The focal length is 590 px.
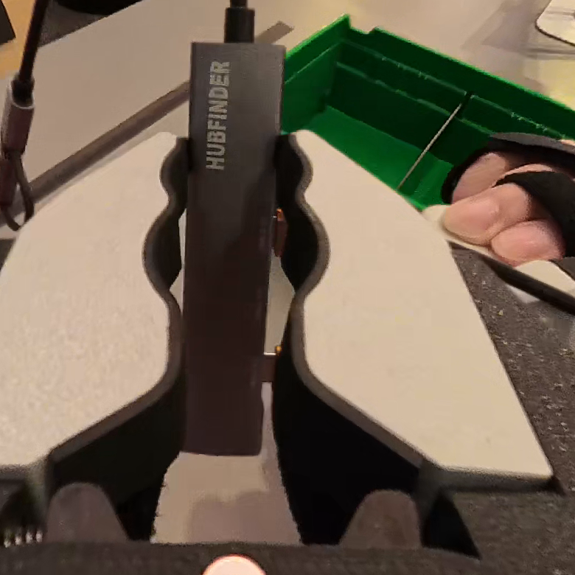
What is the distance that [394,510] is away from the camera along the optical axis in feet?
0.21

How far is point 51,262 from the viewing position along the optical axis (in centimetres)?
8.8

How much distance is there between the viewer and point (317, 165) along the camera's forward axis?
112mm

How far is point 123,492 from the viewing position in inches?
3.04

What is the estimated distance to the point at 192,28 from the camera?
2.228ft

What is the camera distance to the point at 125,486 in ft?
0.25

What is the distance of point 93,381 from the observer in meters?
0.07

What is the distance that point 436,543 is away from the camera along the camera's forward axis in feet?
0.23

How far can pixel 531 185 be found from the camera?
0.609ft
